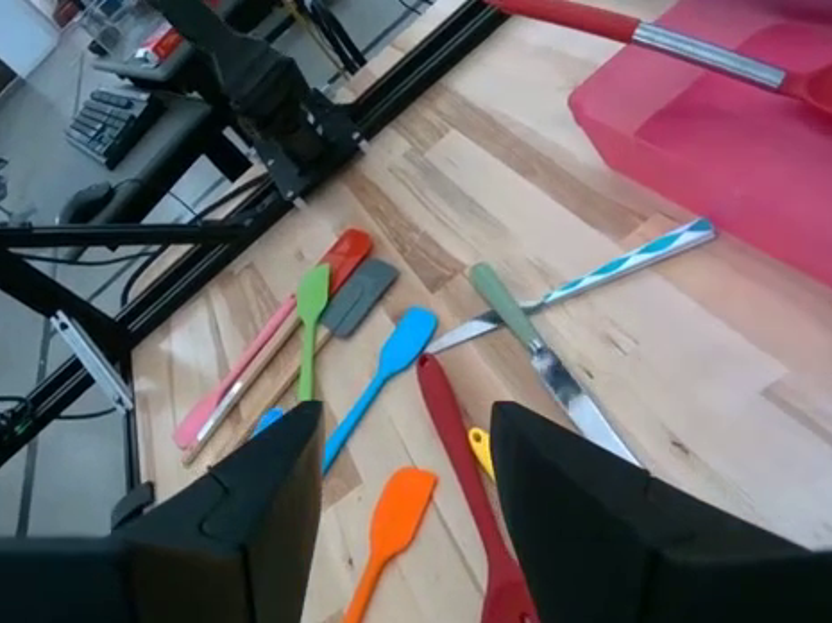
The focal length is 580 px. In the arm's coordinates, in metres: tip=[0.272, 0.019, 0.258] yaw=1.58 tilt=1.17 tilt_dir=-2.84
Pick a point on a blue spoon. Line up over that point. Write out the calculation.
Blue spoon: pixel (408, 341)
Spot straight below the gripper: below the image
Gap right in the image ≈ -0.132 m
Gap up in the image ≈ 0.257 m
Image right, in the arm's axes = (cos(yaw), sin(yaw)) = (cos(1.58), sin(1.58)) = (-0.009, 1.000)
Image up, in the arm's axes = (-sin(yaw), cos(yaw)) = (-1.000, -0.009)
Move = gap right × image right + gap up × image up = -0.132 × (-0.009, 1.000) + 0.257 × (-1.000, -0.009) = (-0.256, -0.134) m
New position = tip + move = (0.272, 0.019) + (-0.256, -0.134) = (0.016, -0.115) m
Length of the move = √((-0.256)² + (-0.134)²) = 0.289 m
Lined up already (within 0.02 m)? 0.289 ≥ 0.02, so no
